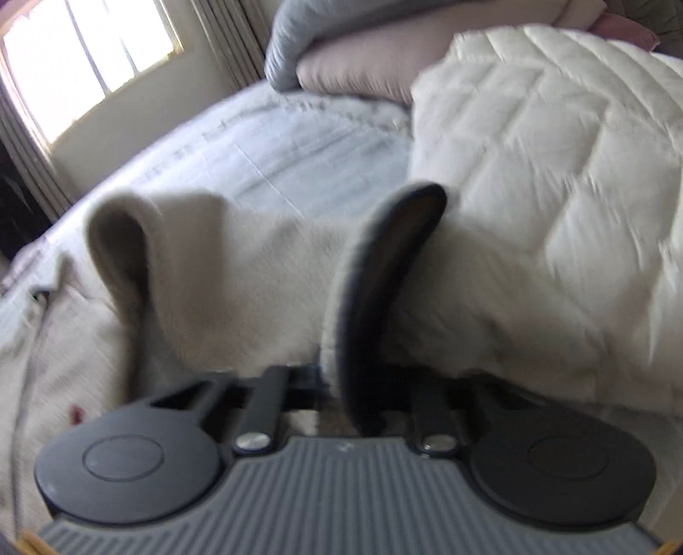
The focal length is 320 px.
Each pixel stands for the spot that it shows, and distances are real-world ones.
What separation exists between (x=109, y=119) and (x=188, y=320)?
8.230 ft

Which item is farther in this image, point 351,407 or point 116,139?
point 116,139

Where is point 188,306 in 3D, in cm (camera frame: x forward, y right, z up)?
(20.3, -11.0, -2.2)

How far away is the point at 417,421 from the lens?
63 millimetres

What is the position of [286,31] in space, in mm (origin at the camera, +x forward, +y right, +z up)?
(492, -119, 495)

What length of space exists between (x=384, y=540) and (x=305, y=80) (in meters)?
0.772

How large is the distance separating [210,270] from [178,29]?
8.327 ft

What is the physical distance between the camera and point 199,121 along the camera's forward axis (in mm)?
1145

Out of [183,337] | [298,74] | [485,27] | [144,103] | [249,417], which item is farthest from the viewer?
[144,103]

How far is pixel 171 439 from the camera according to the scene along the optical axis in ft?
0.170

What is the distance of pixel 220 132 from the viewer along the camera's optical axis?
73.1cm

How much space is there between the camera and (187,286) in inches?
8.16

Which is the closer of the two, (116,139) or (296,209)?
(296,209)

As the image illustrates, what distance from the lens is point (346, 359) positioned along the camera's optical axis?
0.082 meters

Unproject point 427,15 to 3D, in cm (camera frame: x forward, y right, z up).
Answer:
(30.3, 10.9, 34.7)

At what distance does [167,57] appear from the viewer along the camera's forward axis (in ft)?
5.474

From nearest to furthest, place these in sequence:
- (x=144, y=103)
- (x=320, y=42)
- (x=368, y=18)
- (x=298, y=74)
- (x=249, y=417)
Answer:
(x=249, y=417), (x=368, y=18), (x=320, y=42), (x=298, y=74), (x=144, y=103)

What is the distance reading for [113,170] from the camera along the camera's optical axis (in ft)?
6.077

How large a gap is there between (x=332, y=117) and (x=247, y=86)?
6.519 feet

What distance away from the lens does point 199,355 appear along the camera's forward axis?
7.23 inches

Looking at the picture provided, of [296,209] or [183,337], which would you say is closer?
[183,337]

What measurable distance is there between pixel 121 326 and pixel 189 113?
2.359 meters

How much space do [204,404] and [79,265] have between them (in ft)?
1.706
